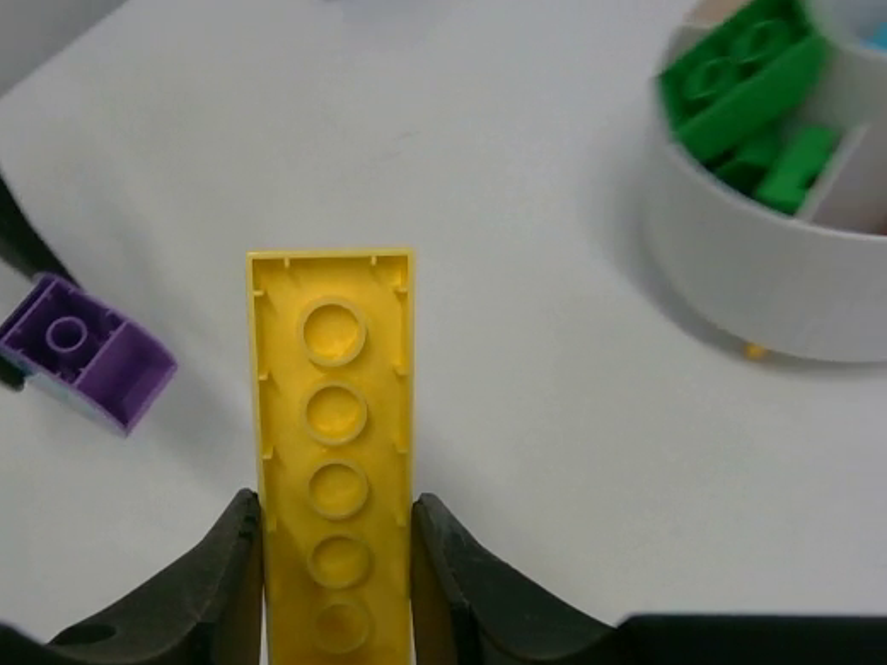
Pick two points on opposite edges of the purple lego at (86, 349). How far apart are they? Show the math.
Physical size ≈ 5.7 cm
Edges: (19, 306), (156, 395)
Size in pixels = √((156 - 19)² + (395 - 306)²) = 163 px
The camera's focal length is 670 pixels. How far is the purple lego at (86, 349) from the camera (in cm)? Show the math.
Depth = focal length × physical size / size in pixels = 670 × 5.7 / 163 = 23.4 cm
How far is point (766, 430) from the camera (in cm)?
26.7
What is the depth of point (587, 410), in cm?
29.4
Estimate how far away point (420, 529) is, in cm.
12.6
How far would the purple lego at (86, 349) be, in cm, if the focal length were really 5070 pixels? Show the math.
Depth = focal length × physical size / size in pixels = 5070 × 5.7 / 163 = 177.3 cm
